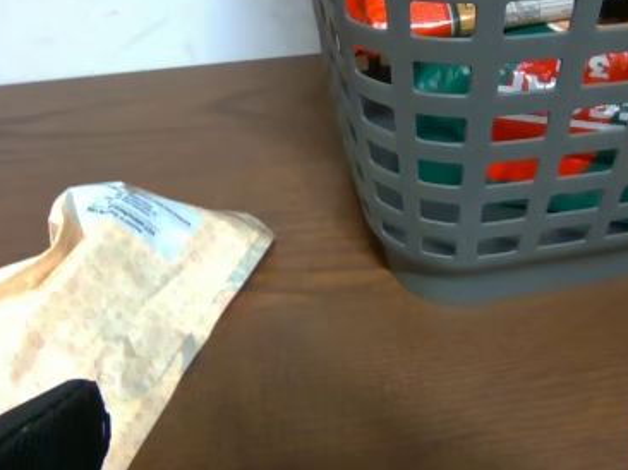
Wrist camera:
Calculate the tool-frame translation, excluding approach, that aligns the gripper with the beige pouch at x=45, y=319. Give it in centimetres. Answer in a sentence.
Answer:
Aligning the claw with the beige pouch at x=45, y=319 in the gripper's frame takes 15 centimetres left and 8 centimetres down.
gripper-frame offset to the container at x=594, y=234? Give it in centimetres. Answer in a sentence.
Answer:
Using the gripper's own axes, the move from the fingertips to the container at x=594, y=234 is 11 centimetres right, 6 centimetres down and 18 centimetres forward.
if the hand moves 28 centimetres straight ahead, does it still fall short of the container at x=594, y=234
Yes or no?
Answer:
No
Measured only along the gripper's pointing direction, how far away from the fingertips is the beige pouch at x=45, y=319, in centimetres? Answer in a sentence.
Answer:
Along where the gripper points, the separation between its tips and the beige pouch at x=45, y=319 is 14 centimetres.
